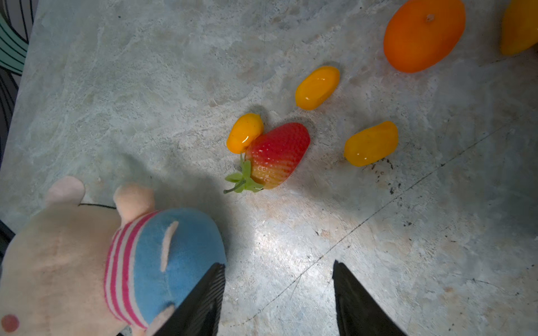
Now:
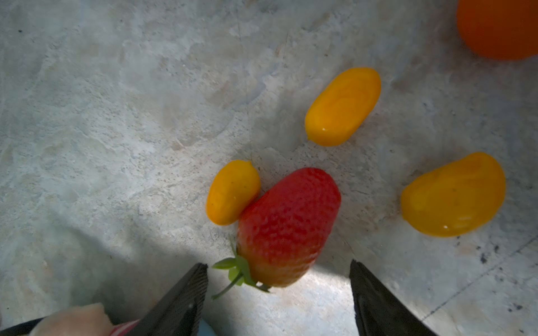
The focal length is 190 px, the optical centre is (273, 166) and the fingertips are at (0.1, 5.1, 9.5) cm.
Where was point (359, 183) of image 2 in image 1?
[324, 138]
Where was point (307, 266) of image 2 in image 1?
[285, 179]
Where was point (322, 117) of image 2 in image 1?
[304, 92]
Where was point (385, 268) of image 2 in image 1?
[334, 194]
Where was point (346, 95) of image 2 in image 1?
[318, 79]
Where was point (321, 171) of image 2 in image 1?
[301, 124]
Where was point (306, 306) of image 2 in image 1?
[281, 218]
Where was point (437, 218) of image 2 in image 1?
[362, 154]
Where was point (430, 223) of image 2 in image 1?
[358, 157]
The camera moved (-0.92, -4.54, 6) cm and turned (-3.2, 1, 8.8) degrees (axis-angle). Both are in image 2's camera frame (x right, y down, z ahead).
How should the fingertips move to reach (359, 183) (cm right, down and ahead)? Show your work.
Match in image 1: (324, 138)
Lens distortion: small
With the camera's turn undone = (324, 138) rotated by (3.2, -1, -8.8) degrees = (315, 120)
Shift in y = 120 - 183 = -63 px
Pixels from centre = 120 - 166 = -46 px
Depth = (focal length × move down - pixels from centre × move ahead) / shift = (190 × (-4.54) - (-46) × 6) / (-63) = (-862.6 - (-276)) / (-63) = -586.6 / (-63) = 9.3 cm
Right of the camera = (x - centre x) × depth / focal length = (359 - 273) × 9.3 / 190 = 4.2 cm
Down from the camera = (y - centre y) × depth / focal length = (183 - 166) × 9.3 / 190 = 0.8 cm
From the fingertips = (right, down, depth) - fingertips = (4.2, 0.8, 9.3) - (0.1, 5.1, 9.5) = (4.1, -4.3, -0.2) cm
Would the fingertips close on that exact spot? no
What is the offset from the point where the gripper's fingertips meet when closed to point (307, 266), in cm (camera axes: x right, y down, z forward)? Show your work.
Match in image 1: (285, 179)
Lens distortion: small
With the camera's turn undone = (285, 179) rotated by (3.2, -1, -8.8) degrees = (283, 167)
Shift in y = 167 - 266 = -99 px
Pixels from centre = 167 - 166 = 1 px
Depth = (focal length × move down - pixels from centre × move ahead) / shift = (190 × (-4.54) - 1 × 6) / (-99) = (-862.6 - 6) / (-99) = -868.6 / (-99) = 8.8 cm
Right of the camera ≈ 1.6 cm
Down from the camera ≈ 4.4 cm
From the fingertips = (right, down, depth) - fingertips = (1.6, 4.4, 8.8) - (0.1, 5.1, 9.5) = (1.5, -0.7, -0.7) cm
Would the fingertips close on that exact spot? yes
